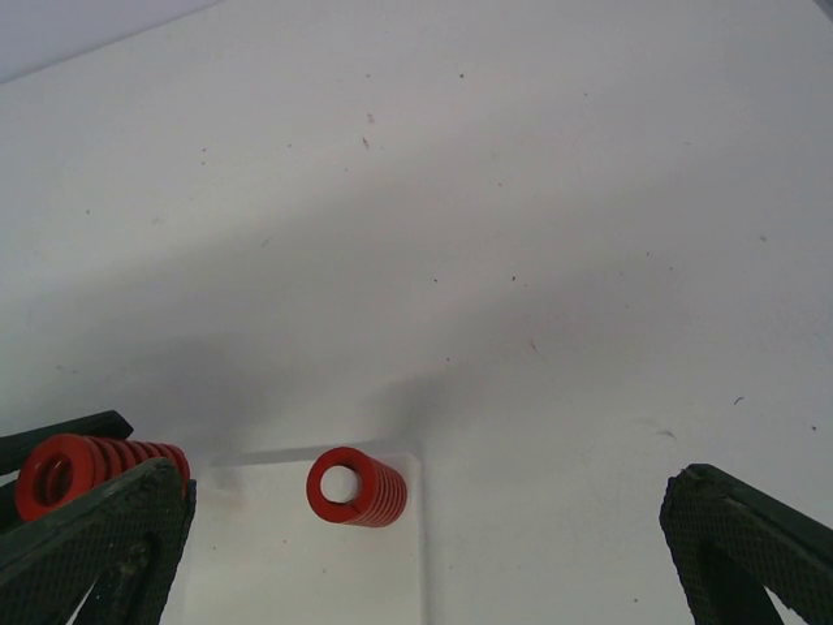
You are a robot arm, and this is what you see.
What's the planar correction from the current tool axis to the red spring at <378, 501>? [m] The gripper should go 0.018 meters left and 0.095 meters down.
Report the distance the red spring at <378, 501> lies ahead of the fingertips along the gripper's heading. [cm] Roughly 8.7 centimeters ahead of the tips.
